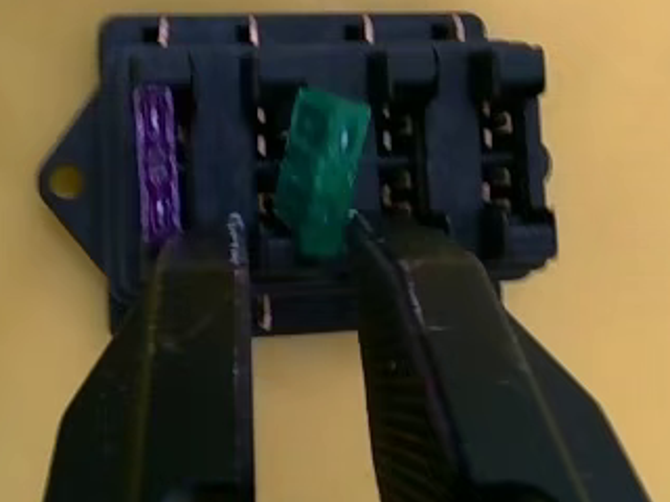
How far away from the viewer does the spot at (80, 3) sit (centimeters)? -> 12.8 centimeters or so.
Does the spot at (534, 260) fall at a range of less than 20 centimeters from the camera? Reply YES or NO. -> YES
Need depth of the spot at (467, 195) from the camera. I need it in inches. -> Depth: 4.9 inches.
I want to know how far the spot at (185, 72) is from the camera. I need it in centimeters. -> It's roughly 11.3 centimeters from the lens.
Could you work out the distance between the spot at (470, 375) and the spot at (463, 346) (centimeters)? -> Just about 0.3 centimeters.
